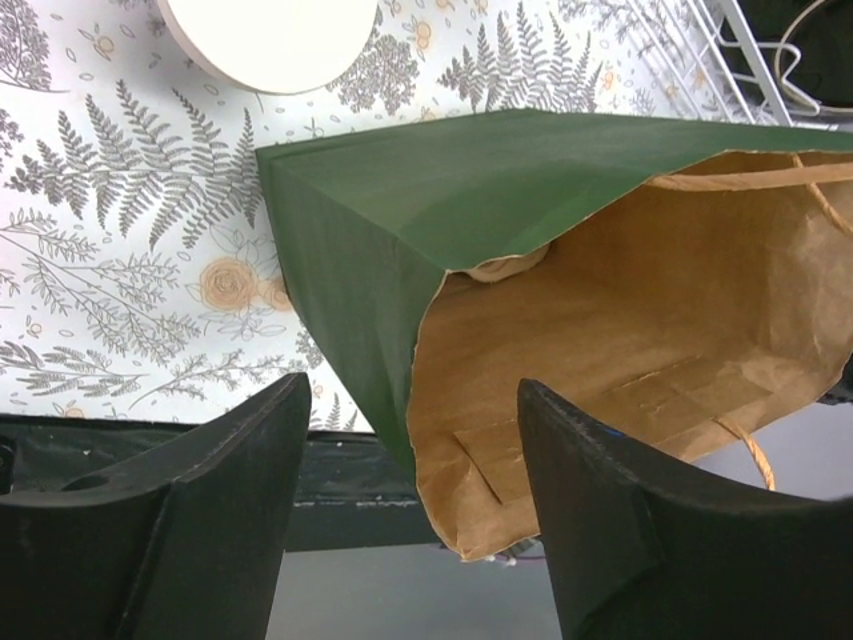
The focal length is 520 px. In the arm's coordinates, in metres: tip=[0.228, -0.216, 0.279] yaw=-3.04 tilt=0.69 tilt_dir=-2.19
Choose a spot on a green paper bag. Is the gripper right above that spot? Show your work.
Green paper bag: at (685, 310)
Going straight down, the gripper lands at: (392, 370)
Error right in the picture ≈ 0.221 m
Error up in the picture ≈ -0.035 m (measured in the arm's xy plane; from this camera angle, the point appears above the landing spot)
Picture right, in the arm's axes = (cos(yaw), sin(yaw)) = (cos(-3.04), sin(-3.04)) = (-0.995, -0.101)
Picture up, in the arm's axes = (-sin(yaw), cos(yaw)) = (0.101, -0.995)
Move = error right × picture right + error up × picture up = 0.221 × (-0.995, -0.101) + (-0.035) × (0.101, -0.995) = (-0.223, 0.013) m
Goal = tip + move = (0.228, -0.216) + (-0.223, 0.013) = (0.005, -0.203) m
Length of the move = √((-0.223)² + 0.013²) = 0.223 m
Lined up (within 0.02 m)? 0.223 ≥ 0.02, so no
